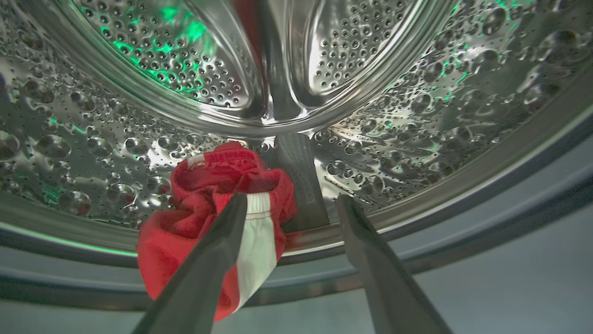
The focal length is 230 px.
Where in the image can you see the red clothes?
[209,199]

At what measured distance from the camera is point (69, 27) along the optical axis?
0.216m

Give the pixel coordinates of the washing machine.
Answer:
(463, 92)

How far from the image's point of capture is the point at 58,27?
8.36 inches

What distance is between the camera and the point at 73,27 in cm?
21.7
